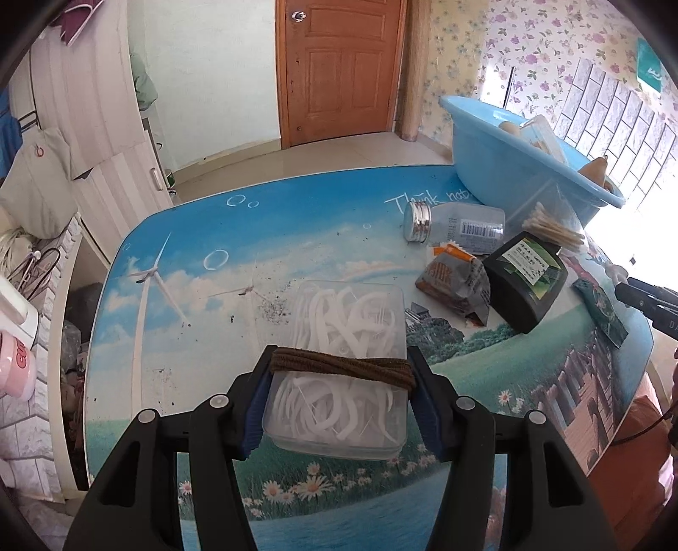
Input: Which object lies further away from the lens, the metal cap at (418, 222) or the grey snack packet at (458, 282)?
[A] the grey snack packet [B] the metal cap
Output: B
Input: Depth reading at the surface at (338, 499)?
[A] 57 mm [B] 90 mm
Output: B
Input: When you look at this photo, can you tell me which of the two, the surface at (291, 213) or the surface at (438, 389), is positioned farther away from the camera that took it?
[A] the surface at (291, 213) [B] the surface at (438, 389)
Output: A
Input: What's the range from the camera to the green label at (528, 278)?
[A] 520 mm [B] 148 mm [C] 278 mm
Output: B
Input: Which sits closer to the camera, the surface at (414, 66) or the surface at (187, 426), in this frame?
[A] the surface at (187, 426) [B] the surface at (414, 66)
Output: A
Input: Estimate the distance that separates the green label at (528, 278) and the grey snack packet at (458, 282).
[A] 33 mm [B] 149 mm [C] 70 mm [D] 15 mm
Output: C
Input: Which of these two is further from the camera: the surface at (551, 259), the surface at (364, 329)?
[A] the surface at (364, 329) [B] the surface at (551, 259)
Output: B
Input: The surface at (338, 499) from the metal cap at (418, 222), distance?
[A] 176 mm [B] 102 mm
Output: A
